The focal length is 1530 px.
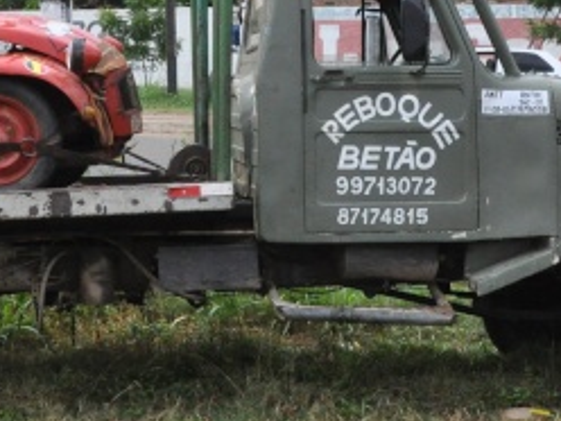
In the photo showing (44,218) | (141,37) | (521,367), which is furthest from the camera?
(141,37)

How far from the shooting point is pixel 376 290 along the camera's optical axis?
7571 mm

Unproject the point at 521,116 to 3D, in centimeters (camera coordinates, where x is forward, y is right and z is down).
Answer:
(697, 109, -43)

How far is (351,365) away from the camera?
26.3 ft

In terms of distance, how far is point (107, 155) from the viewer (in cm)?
727

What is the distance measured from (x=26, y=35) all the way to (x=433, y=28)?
188 cm

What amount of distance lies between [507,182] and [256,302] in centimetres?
256

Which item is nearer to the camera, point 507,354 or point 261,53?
point 261,53

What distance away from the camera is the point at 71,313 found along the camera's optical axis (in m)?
8.56

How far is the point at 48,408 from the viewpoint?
7.04 metres

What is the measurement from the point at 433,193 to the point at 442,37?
71cm

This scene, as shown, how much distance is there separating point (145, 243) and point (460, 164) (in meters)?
1.57

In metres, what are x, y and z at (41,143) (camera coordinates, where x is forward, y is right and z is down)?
(6.87, -1.08, -0.30)

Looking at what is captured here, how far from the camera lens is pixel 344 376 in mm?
7751

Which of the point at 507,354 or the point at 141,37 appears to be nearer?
the point at 507,354

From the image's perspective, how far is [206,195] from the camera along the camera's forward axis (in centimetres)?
684

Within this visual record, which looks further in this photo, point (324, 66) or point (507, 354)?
point (507, 354)

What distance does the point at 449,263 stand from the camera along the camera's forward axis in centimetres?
725

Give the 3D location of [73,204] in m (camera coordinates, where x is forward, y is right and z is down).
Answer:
(6.68, -0.91, -0.02)

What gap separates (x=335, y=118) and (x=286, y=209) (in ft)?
1.52

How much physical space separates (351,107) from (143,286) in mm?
1413

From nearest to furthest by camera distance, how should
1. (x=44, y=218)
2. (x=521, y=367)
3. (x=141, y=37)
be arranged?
(x=44, y=218) → (x=521, y=367) → (x=141, y=37)

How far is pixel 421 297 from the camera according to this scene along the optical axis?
26.1ft
